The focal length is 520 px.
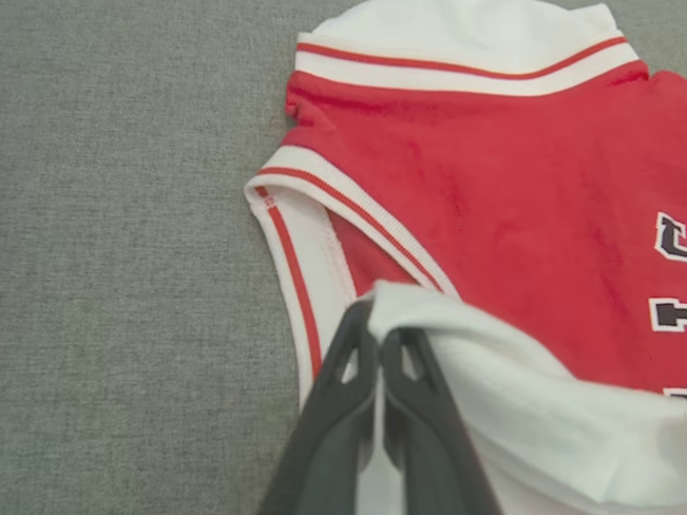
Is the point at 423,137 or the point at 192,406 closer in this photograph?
the point at 192,406

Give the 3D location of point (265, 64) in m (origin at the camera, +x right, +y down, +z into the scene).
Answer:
(-0.034, -0.083, 0.228)

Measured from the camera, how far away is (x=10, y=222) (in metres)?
0.18

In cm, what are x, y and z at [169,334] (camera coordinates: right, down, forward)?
(-5.5, 2.4, 16.5)

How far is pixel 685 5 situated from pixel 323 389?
361 millimetres

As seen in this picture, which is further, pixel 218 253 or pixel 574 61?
pixel 574 61

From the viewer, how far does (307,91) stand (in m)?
0.21

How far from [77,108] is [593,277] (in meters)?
0.20

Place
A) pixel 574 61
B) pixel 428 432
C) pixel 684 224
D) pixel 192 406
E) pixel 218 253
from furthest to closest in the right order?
pixel 574 61 > pixel 684 224 > pixel 218 253 > pixel 192 406 > pixel 428 432

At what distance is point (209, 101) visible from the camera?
0.700ft

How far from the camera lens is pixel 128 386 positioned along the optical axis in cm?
15.6

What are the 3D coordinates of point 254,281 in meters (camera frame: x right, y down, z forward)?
(-0.030, 0.008, 0.177)

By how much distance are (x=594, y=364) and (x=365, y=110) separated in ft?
0.42

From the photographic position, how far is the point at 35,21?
8.94 inches

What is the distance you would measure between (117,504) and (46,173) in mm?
118

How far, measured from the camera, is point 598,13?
24.0 centimetres

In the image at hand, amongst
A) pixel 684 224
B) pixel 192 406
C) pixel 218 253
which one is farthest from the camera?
pixel 684 224

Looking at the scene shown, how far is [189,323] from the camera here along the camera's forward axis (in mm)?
167

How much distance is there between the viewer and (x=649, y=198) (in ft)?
0.67

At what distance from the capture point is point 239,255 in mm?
181

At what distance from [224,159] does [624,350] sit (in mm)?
160

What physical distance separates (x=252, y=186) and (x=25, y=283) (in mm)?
80

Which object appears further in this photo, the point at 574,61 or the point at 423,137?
the point at 574,61
